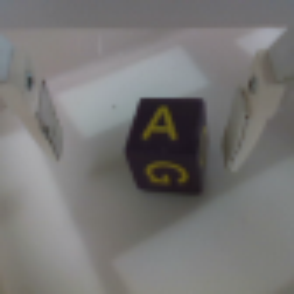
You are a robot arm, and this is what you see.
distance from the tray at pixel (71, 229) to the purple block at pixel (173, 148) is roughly 6.0 cm
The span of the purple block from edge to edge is 3.0 cm.
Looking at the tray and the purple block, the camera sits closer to the purple block.
